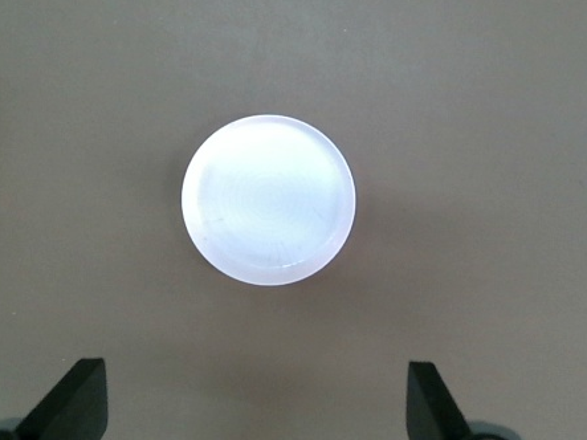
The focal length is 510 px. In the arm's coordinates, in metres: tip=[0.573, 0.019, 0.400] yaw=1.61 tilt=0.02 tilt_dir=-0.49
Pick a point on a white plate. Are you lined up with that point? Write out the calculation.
White plate: pixel (268, 195)
Going straight down, the gripper lands at: (287, 192)
Offset right in the picture ≈ -0.021 m
Offset up in the picture ≈ -0.003 m
Picture right, in the arm's axes = (cos(yaw), sin(yaw)) = (cos(1.61), sin(1.61)) = (-0.039, 0.999)
Picture up, in the arm's axes = (-sin(yaw), cos(yaw)) = (-0.999, -0.039)
Move = offset right · picture right + offset up · picture up = -0.021 · (-0.039, 0.999) + (-0.003) · (-0.999, -0.039) = (0.004, -0.021) m
Target = tip + move = (0.573, 0.019) + (0.004, -0.021) = (0.577, -0.002) m
Distance to move = √(0.004² + (-0.021)²) = 0.021 m
Lined up (within 0.02 m)? 0.021 ≥ 0.02, so no
